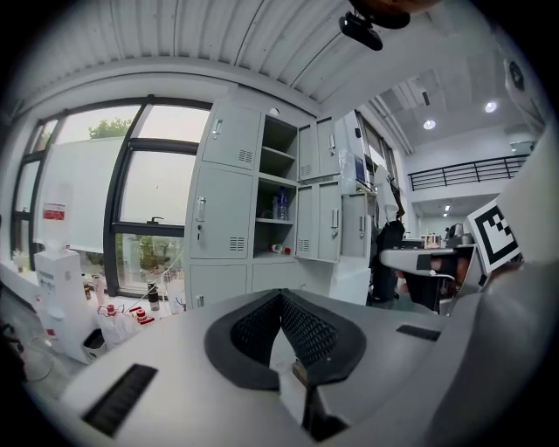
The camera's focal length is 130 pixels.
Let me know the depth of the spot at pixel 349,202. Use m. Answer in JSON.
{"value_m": 0.815}

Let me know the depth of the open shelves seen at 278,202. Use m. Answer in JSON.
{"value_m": 0.850}

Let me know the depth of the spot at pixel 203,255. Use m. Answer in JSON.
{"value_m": 0.533}

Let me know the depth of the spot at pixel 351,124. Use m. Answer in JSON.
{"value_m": 2.016}

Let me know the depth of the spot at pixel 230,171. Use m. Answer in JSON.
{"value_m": 0.599}

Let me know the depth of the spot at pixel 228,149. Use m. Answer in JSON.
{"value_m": 0.596}

